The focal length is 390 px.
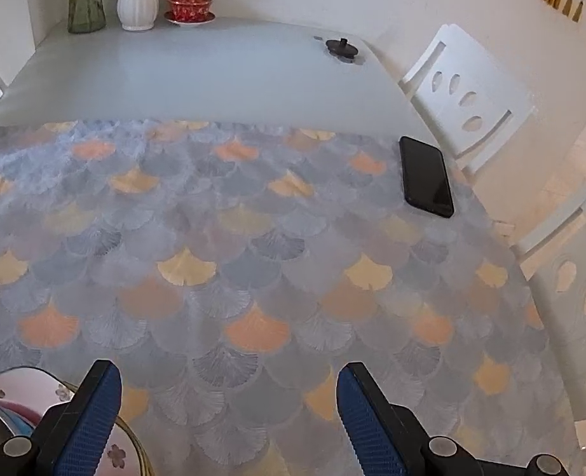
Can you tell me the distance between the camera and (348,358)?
351mm

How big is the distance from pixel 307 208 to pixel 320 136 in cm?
16.3

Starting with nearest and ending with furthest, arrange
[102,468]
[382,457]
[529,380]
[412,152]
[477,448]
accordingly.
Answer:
1. [382,457]
2. [102,468]
3. [477,448]
4. [529,380]
5. [412,152]

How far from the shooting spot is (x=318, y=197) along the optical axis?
48.5 cm

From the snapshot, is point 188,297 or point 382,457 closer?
point 382,457

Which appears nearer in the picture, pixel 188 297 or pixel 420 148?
pixel 188 297

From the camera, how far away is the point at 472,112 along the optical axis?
2.344 feet

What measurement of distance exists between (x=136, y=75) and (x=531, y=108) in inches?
27.25

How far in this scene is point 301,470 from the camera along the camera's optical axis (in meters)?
0.275

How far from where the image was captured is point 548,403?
1.204 ft

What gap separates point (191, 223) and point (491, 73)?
653 mm

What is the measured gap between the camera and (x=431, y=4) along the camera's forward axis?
89.2 centimetres

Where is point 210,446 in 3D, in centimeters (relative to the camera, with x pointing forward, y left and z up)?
(27.0, 6.0, -16.3)

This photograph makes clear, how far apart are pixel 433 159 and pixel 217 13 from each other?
0.629 meters

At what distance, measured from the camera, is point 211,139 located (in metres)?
0.515

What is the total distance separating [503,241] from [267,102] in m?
0.423

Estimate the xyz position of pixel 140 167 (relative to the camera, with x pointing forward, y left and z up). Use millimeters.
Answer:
(450, 183, 89)

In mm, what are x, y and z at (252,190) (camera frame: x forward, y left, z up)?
(465, 48, 57)

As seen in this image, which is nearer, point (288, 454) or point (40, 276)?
point (288, 454)

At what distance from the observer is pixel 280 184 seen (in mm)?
483

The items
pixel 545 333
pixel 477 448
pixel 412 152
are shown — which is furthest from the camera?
pixel 412 152

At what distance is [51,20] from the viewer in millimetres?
668

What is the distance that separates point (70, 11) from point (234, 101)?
497 millimetres
